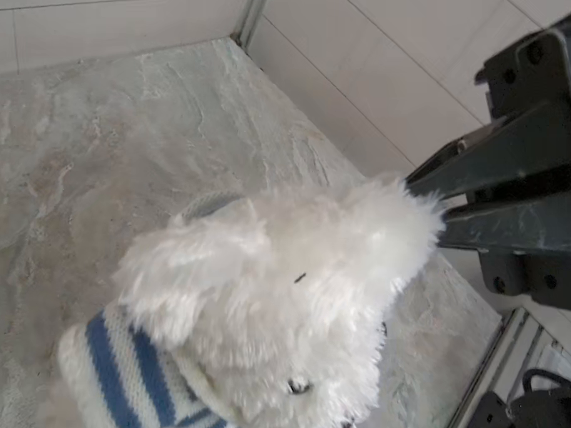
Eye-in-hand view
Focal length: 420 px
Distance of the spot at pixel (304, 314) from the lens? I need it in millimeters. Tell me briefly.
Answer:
The spot at pixel (304, 314) sits 130 mm from the camera.
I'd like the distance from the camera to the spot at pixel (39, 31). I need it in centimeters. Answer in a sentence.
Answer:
The camera is separated from the spot at pixel (39, 31) by 58.8 cm.
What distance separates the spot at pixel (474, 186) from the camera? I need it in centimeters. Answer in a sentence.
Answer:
Seen from the camera, the spot at pixel (474, 186) lies at a depth of 15.7 cm.
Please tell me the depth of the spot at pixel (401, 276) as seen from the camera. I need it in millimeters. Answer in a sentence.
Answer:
The distance from the camera to the spot at pixel (401, 276) is 142 mm.
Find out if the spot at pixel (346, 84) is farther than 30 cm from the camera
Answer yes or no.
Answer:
Yes
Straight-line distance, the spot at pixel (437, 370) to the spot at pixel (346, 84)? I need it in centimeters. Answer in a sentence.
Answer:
The straight-line distance between the spot at pixel (437, 370) and the spot at pixel (346, 84) is 50.9 cm.
